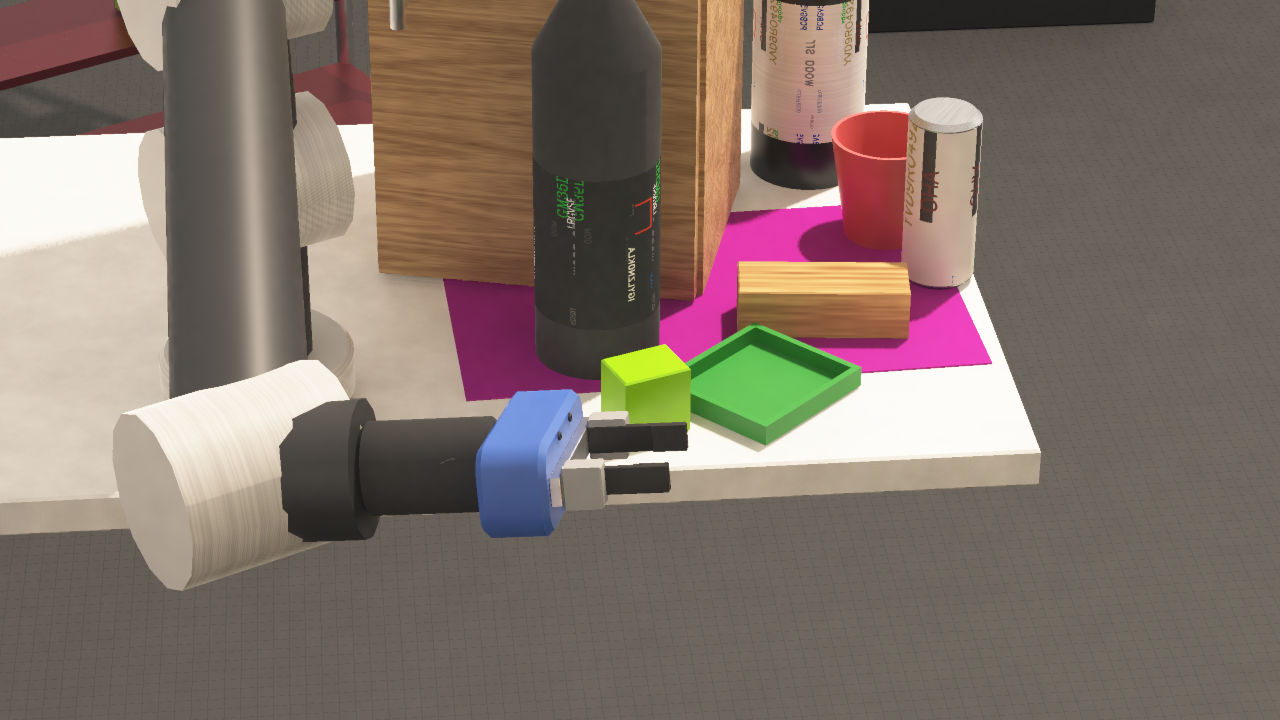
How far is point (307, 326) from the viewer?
224.9cm

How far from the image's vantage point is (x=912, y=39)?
4.282m

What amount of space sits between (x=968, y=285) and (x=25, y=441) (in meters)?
0.692

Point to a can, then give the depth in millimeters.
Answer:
(941,192), 2366 millimeters

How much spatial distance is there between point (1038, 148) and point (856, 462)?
73.18 inches

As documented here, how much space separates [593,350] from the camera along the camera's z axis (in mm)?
2286

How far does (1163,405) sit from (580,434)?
177.7 centimetres

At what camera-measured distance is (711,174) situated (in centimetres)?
238.9

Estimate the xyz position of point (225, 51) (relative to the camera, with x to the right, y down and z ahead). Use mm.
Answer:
(-255, -190, 2027)

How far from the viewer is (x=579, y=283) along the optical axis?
2.261 meters

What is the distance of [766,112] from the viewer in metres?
2.533

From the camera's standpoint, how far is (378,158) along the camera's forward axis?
2.377 meters

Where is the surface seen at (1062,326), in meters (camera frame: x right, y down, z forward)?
(0.466, -0.037, 3.635)

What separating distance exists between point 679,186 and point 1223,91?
6.404 feet

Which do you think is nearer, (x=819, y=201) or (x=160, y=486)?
(x=160, y=486)

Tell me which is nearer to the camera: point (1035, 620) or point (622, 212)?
point (622, 212)

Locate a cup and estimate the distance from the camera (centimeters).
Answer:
[872, 176], 242.4 centimeters

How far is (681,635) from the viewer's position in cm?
312.3

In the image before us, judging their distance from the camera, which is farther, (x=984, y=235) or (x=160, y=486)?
(x=984, y=235)
